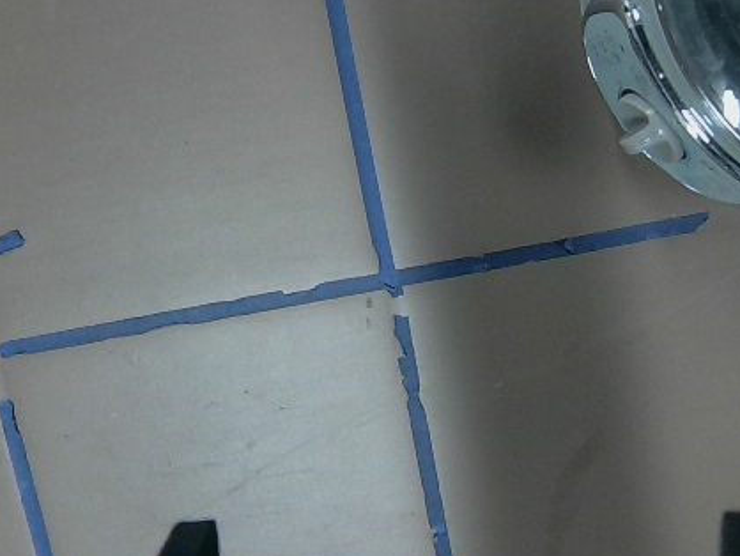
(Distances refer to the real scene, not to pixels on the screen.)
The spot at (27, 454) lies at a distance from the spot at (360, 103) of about 28.9 cm.
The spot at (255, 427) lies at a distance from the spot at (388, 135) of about 19.0 cm.
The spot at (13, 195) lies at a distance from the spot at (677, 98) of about 36.2 cm.
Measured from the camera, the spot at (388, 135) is 45.8 cm away.
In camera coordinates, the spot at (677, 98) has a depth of 32.7 cm.
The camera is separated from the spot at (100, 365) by 49.2 cm.
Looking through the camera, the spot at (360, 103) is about 45.5 cm away.
